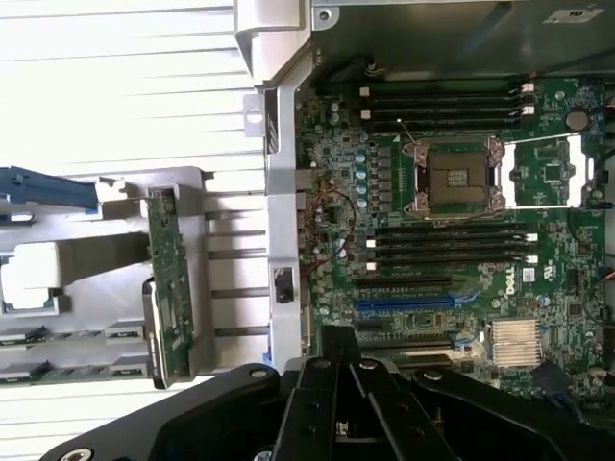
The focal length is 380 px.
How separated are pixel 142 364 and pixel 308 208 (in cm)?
21.7

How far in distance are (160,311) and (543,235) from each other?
353 millimetres

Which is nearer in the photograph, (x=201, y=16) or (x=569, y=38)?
(x=569, y=38)

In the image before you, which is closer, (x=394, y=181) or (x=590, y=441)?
(x=590, y=441)

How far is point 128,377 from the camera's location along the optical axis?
35.8 centimetres

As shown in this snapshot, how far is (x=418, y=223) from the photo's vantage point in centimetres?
36.0

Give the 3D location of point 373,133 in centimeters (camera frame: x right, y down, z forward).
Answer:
(6.3, -9.6, 35.5)

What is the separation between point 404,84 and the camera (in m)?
0.35

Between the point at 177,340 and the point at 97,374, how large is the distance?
0.350ft

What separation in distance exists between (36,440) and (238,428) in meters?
0.43

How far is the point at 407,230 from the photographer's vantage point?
359 mm

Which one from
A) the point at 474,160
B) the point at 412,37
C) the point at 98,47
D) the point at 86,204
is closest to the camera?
the point at 412,37

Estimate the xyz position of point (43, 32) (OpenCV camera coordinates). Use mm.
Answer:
(-267, -206, 379)

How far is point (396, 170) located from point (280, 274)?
0.20m

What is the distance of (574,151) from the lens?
0.31 meters

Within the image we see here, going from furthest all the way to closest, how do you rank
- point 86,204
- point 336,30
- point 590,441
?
point 86,204, point 336,30, point 590,441

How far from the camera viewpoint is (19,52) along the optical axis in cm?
37.9

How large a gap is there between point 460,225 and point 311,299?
0.519 feet

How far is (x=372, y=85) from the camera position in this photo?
351 millimetres

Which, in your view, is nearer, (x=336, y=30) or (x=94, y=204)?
(x=336, y=30)

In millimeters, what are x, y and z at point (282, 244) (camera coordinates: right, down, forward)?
(-13, 5, 209)

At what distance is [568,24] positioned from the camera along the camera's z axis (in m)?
0.26

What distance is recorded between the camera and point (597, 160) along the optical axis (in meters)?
0.35
